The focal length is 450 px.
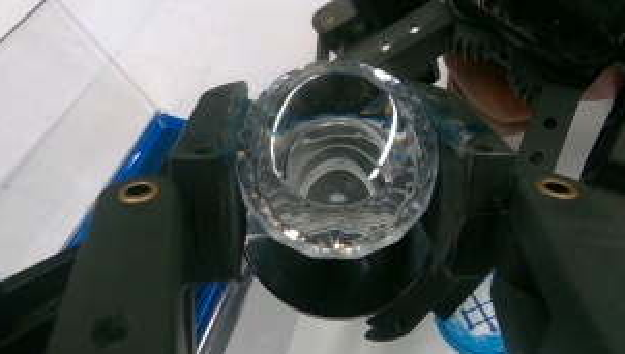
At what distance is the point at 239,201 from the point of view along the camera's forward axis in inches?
3.37

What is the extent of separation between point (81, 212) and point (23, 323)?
0.204 metres

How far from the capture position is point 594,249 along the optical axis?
0.064 metres

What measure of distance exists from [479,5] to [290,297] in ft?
0.328

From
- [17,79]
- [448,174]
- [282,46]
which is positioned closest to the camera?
[448,174]

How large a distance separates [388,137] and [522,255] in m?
0.032

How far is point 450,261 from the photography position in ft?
0.286

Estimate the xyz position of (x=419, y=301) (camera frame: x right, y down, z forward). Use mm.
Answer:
(29, 34, 127)

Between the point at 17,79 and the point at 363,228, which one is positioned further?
the point at 17,79

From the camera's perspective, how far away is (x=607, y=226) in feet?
0.222

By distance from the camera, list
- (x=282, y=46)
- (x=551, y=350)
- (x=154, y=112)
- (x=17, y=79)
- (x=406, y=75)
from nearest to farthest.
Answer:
(x=551, y=350), (x=406, y=75), (x=17, y=79), (x=154, y=112), (x=282, y=46)

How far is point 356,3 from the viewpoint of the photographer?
154 millimetres

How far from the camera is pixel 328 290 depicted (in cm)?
9.5

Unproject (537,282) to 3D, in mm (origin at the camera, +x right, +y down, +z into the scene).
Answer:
(35, 16, 71)

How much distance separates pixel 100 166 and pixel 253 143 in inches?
8.33

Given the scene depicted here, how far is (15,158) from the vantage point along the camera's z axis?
271 mm

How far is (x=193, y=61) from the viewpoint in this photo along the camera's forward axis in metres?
0.310

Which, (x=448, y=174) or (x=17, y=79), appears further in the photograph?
(x=17, y=79)

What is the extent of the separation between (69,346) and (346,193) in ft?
0.177

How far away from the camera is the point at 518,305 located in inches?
2.94

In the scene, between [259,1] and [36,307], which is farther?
[259,1]

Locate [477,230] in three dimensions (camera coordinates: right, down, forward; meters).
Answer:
(0.030, 0.010, 0.083)

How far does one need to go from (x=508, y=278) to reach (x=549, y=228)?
14 mm
